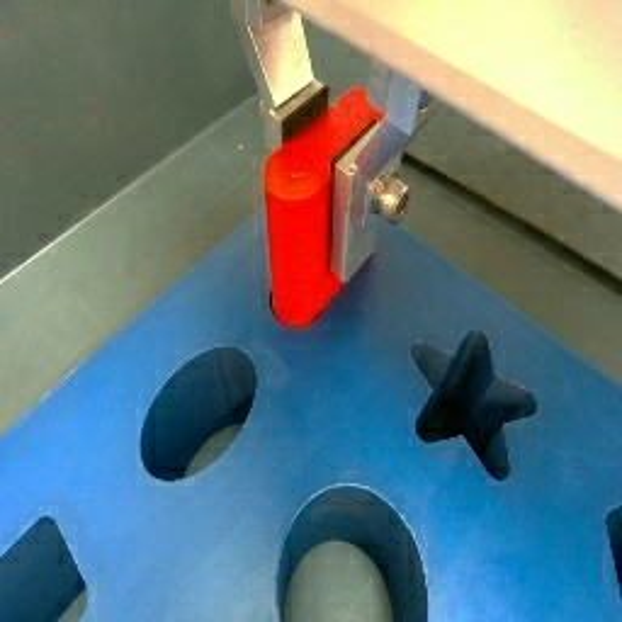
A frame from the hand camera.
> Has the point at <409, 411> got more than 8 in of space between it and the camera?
no
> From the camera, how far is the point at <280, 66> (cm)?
about 12.1 cm
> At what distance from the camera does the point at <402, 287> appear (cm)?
about 16.3 cm
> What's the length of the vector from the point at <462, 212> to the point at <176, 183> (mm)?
about 203 mm
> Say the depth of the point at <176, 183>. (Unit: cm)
about 27.1 cm
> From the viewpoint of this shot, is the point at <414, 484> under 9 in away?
yes
